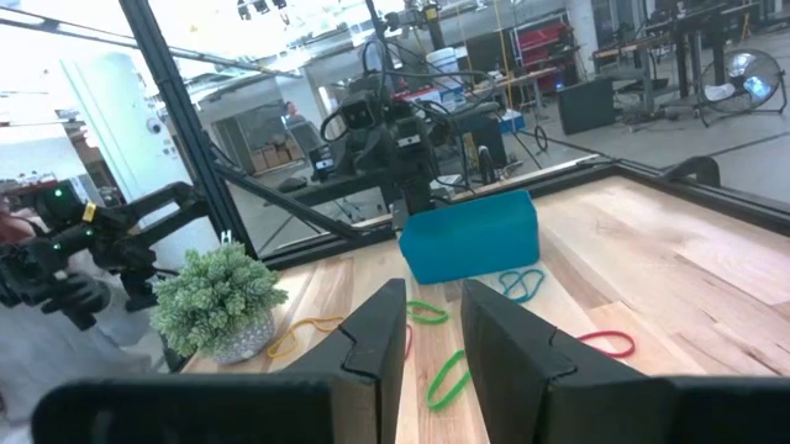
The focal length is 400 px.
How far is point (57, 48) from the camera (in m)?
2.968
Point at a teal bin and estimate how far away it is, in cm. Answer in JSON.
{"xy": [467, 239], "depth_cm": 51.1}
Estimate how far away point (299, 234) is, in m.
0.880
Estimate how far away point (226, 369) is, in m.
0.496
